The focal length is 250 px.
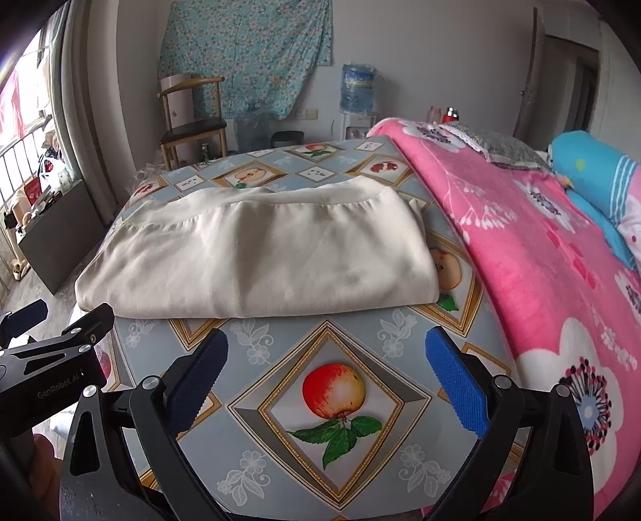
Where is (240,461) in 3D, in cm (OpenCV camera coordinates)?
(-7.1, 16.5, 14.5)

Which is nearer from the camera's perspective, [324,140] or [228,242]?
[228,242]

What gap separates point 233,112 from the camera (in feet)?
5.117

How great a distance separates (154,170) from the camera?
1266 mm

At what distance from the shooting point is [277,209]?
334 millimetres

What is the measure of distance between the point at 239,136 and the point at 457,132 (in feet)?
4.971

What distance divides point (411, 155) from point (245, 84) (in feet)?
5.307

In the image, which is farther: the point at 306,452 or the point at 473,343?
the point at 473,343

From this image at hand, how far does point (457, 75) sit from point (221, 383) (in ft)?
8.059

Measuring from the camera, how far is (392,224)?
1.117ft

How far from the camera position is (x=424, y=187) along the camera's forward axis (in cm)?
44.1

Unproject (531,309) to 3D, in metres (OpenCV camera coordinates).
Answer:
(0.266, 0.061, 0.235)

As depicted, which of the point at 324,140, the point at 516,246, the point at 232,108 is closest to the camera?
the point at 516,246

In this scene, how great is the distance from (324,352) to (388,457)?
11.8 cm

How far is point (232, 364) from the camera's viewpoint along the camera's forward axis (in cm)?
21.1

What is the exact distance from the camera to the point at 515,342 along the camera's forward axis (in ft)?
0.776

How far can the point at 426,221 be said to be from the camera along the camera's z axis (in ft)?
1.172

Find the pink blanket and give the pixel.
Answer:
(541, 261)
